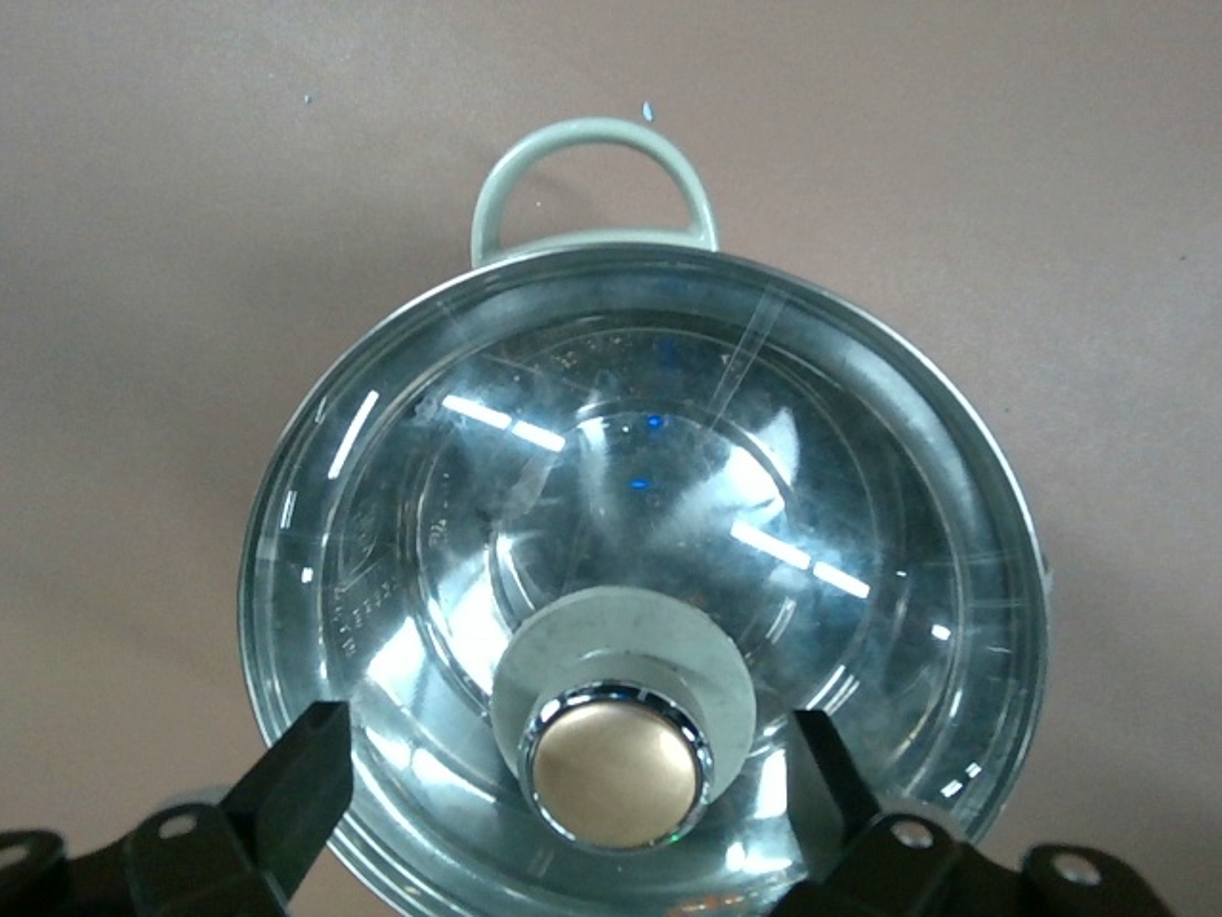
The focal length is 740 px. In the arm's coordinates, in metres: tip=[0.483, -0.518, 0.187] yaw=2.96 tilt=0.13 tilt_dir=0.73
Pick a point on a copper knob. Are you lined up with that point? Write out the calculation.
Copper knob: at (615, 761)
Spot straight below the gripper: (570, 746)
Gap right in the image ≈ 0.011 m
Gap up in the image ≈ 0.001 m
Image right, in the arm's axes = (cos(yaw), sin(yaw)) = (cos(2.96), sin(2.96)) = (-0.984, 0.181)
Image up, in the arm's axes = (-sin(yaw), cos(yaw)) = (-0.181, -0.984)
Move = gap right * image right + gap up * image up = 0.011 * (-0.984, 0.181) + 0.001 * (-0.181, -0.984) = (-0.011, 0.001) m
Goal = tip + move = (0.483, -0.518) + (-0.011, 0.001) = (0.472, -0.517) m
Distance to move = sqrt((-0.011)^2 + 0.001^2) = 0.011 m
Lined up (within 0.02 m)? 0.011 < 0.02, so yes
